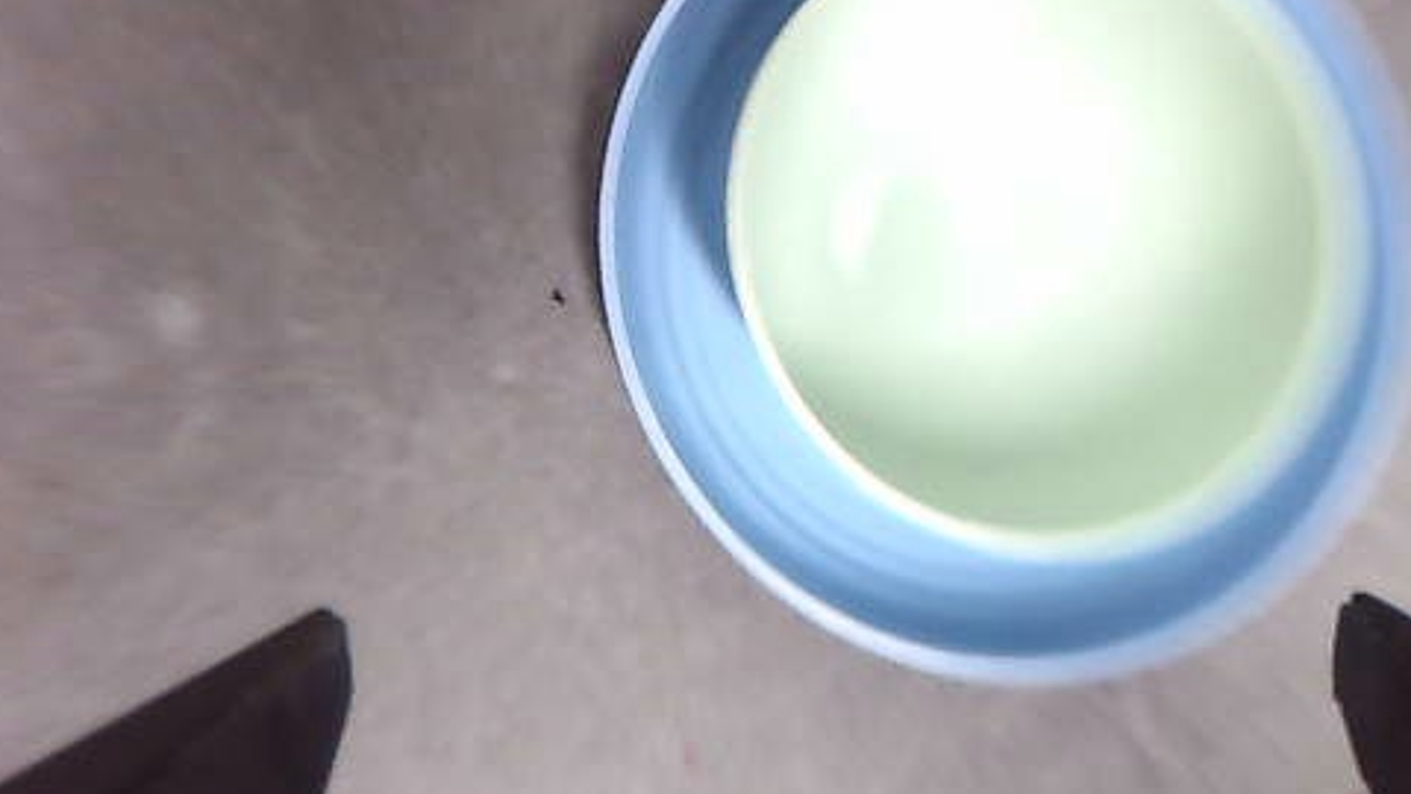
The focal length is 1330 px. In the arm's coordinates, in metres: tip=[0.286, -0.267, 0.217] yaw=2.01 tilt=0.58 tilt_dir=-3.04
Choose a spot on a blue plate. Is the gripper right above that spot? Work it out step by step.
Blue plate: pixel (939, 604)
Going straight down, the gripper lands at: (673, 600)
Error right in the image ≈ 0.061 m
Error up in the image ≈ -0.001 m
Image right, in the arm's axes = (cos(yaw), sin(yaw)) = (cos(2.01), sin(2.01)) = (-0.425, 0.905)
Image up, in the arm's axes = (-sin(yaw), cos(yaw)) = (-0.905, -0.425)
Move = error right * image right + error up * image up = 0.061 * (-0.425, 0.905) + (-0.001) * (-0.905, -0.425) = (-0.025, 0.056) m
Target = tip + move = (0.286, -0.267) + (-0.025, 0.056) = (0.261, -0.211) m
Distance to move = sqrt((-0.025)^2 + 0.056^2) = 0.061 m
Lined up (within 0.02 m)? 0.061 >= 0.02, so no
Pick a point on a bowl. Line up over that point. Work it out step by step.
Bowl: pixel (1039, 580)
Going straight down, the gripper lands at: (673, 600)
Error right in the image ≈ 0.087 m
Error up in the image ≈ 0.004 m
Image right, in the arm's axes = (cos(yaw), sin(yaw)) = (cos(2.01), sin(2.01)) = (-0.425, 0.905)
Image up, in the arm's axes = (-sin(yaw), cos(yaw)) = (-0.905, -0.425)
Move = error right * image right + error up * image up = 0.087 * (-0.425, 0.905) + 0.004 * (-0.905, -0.425) = (-0.041, 0.077) m
Target = tip + move = (0.286, -0.267) + (-0.041, 0.077) = (0.245, -0.190) m
Distance to move = sqrt((-0.041)^2 + 0.077^2) = 0.087 m
Already lined up (within 0.02 m)? 0.087 >= 0.02, so no
